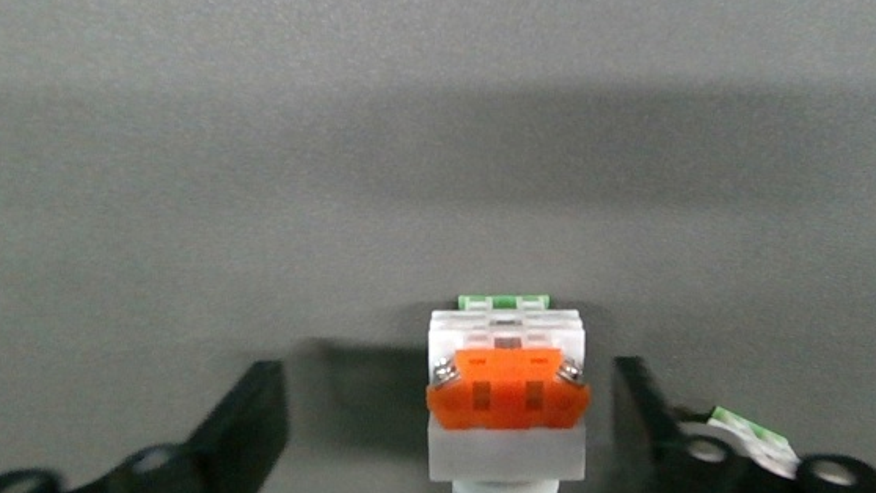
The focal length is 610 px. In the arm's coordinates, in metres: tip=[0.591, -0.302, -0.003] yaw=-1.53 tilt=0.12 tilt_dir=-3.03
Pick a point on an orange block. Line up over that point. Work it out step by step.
Orange block: at (507, 394)
Where the gripper would land: (451, 403)
Gap right in the picture ≈ 0.015 m
Gap up in the picture ≈ 0.017 m
Picture right, in the arm's axes = (cos(yaw), sin(yaw)) = (cos(-1.53), sin(-1.53)) = (0.041, -0.999)
Picture up, in the arm's axes = (-sin(yaw), cos(yaw)) = (0.999, 0.041)
Move = gap right × picture right + gap up × picture up = 0.015 × (0.041, -0.999) + 0.017 × (0.999, 0.041) = (0.018, -0.014) m
Goal = tip + move = (0.591, -0.302) + (0.018, -0.014) = (0.609, -0.316) m
Length of the move = √(0.018² + (-0.014)²) = 0.023 m
Already lined up (within 0.02 m)? 0.023 ≥ 0.02, so no
